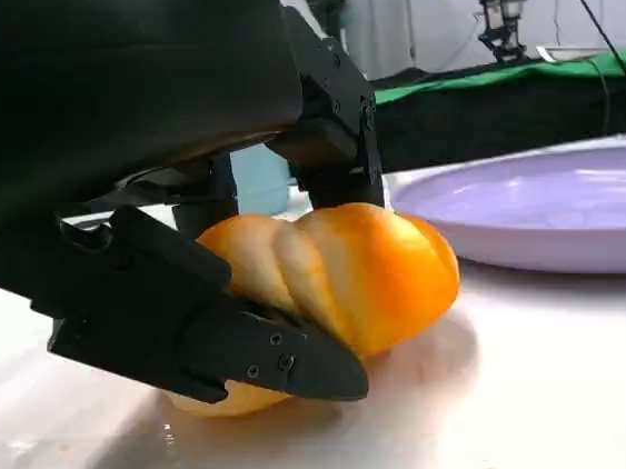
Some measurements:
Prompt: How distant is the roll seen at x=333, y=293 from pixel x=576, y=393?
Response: 7.2 centimeters.

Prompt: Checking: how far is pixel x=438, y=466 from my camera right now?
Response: 10.4 centimeters.

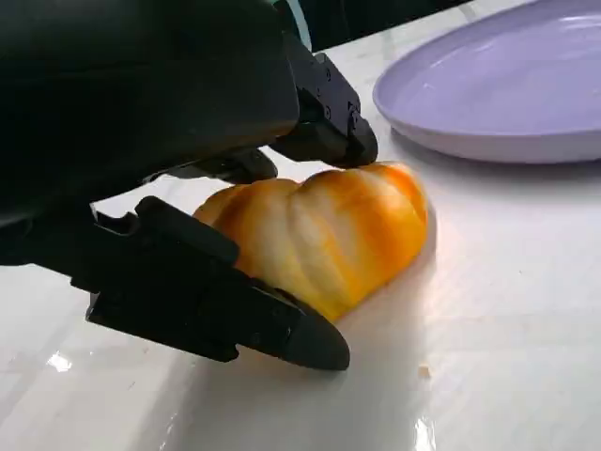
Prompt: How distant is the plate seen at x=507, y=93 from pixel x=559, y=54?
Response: 5.1 centimeters.

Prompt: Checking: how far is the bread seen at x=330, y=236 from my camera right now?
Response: 12.6 centimeters.

